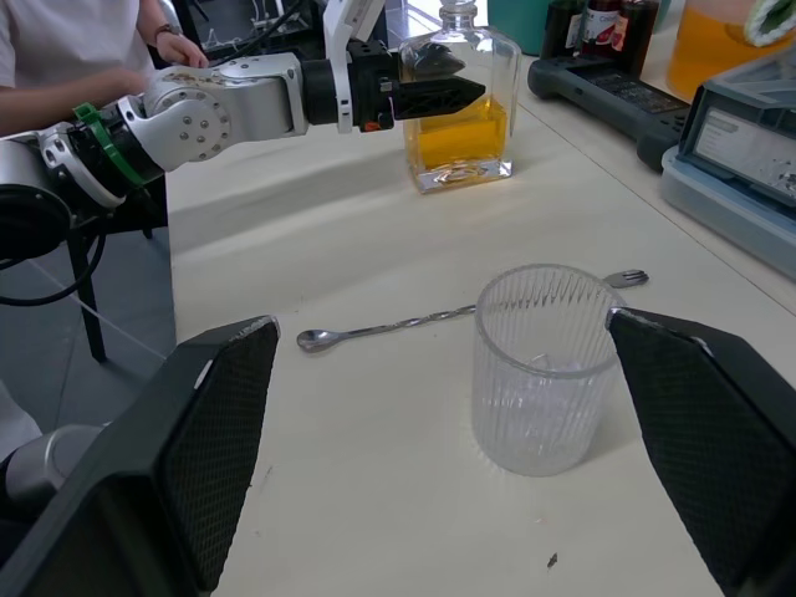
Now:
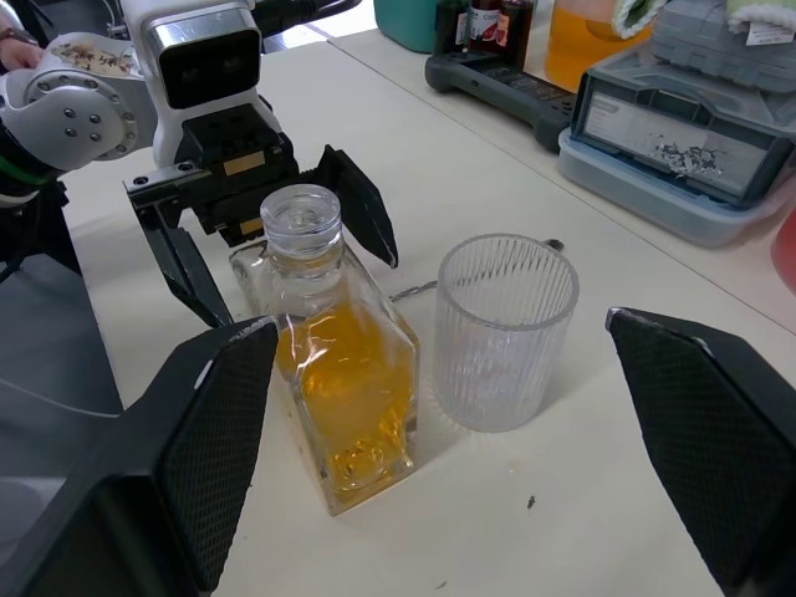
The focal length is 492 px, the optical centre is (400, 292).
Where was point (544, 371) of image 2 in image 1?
[584, 421]
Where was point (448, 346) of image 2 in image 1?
[481, 378]
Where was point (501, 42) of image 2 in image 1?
[617, 47]
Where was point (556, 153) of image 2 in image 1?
[659, 174]
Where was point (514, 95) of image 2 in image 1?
[620, 106]
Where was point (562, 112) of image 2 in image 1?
[673, 128]
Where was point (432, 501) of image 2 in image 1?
[445, 536]
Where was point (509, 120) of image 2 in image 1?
[613, 132]
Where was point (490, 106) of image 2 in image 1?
[595, 116]
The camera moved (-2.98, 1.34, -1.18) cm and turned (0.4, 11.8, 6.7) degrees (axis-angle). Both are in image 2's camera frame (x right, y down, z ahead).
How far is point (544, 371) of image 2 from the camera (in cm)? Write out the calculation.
In image 1: (584, 421)
Lens distortion: small
With the camera's turn undone = (584, 421) rotated by (-0.4, -11.8, -6.7) degrees = (489, 402)
Disparity in x = 489 - 544 = -55 px
Pixels from centre = 489 - 400 = 89 px
Depth = (focal length · move right - pixels from centre · move ahead) / disparity = (492 · (-2.98) - 89 · (-1.18)) / (-55) = (-1466.16 - (-105.02)) / (-55) = -1361.14 / (-55) = 24.7 cm
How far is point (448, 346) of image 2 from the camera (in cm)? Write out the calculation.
In image 1: (481, 378)
Lens distortion: small
With the camera's turn undone = (481, 378) rotated by (-0.4, -11.8, -6.7) degrees = (389, 376)
Disparity in x = 389 - 448 = -59 px
Pixels from centre = 389 - 400 = -11 px
Depth = (focal length · move right - pixels from centre · move ahead) / disparity = (492 · (-2.98) - (-11) · (-1.18)) / (-59) = (-1466.16 - 12.98) / (-59) = -1479.14 / (-59) = 25.1 cm
